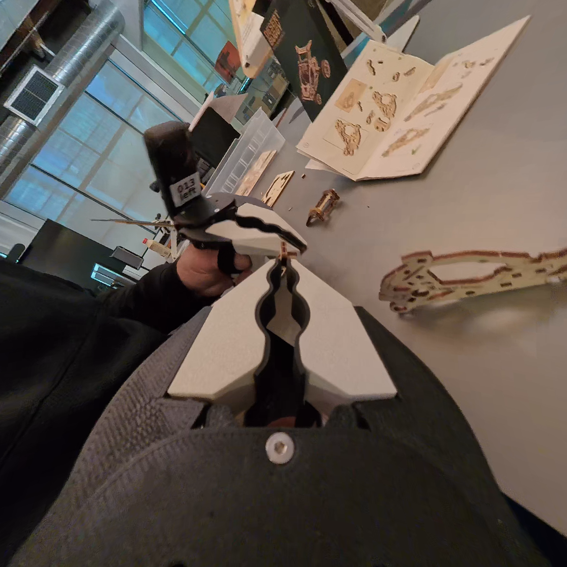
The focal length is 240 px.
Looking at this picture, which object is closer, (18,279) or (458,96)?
(458,96)

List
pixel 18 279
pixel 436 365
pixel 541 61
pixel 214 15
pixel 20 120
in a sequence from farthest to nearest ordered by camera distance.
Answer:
pixel 214 15 > pixel 20 120 > pixel 18 279 > pixel 541 61 > pixel 436 365

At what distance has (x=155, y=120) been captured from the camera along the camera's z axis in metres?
4.558

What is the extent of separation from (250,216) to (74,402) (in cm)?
21.8

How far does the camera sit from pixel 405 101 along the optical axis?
11.20 inches

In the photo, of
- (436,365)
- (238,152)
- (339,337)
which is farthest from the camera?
(238,152)

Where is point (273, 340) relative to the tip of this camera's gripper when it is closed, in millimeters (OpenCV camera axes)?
(-13, 83, 133)

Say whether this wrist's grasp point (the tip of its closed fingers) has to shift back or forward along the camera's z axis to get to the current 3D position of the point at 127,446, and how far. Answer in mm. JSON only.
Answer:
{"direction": "back", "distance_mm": 100}

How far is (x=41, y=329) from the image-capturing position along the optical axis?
21.3 centimetres

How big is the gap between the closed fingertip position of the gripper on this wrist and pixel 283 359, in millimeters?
150

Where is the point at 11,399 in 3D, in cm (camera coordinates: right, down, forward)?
(-18.9, 8.0, 16.5)

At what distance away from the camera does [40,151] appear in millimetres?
3884

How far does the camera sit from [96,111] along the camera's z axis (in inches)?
162.72

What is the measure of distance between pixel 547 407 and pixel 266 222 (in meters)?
0.220

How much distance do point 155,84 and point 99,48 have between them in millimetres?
921

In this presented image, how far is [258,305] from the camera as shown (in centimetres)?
9.4

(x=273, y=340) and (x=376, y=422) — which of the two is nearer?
(x=376, y=422)

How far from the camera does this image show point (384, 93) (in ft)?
0.950

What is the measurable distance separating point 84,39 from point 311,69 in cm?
515.3

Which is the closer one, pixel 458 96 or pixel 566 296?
pixel 566 296

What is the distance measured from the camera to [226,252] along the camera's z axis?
0.251 m

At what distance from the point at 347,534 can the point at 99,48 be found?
566.6cm

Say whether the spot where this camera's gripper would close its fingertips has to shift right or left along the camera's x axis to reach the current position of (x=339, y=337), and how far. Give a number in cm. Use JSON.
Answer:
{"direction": "right", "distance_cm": 1.9}

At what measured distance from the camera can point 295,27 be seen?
1.086 feet

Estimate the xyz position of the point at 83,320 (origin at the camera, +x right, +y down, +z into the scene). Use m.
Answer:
(-0.210, 0.039, 0.250)

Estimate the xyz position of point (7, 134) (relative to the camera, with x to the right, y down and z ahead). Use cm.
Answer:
(-364.6, -196.2, 313.9)

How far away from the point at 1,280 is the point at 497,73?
1.602 ft
